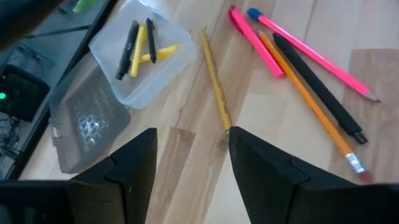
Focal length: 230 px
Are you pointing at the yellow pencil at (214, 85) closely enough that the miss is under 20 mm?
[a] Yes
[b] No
b
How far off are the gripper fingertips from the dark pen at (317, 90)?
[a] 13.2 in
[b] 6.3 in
b
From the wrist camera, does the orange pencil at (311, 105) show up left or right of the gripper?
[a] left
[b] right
b
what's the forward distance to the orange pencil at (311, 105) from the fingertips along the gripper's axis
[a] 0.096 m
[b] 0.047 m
a
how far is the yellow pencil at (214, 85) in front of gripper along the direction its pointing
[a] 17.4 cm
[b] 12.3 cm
a
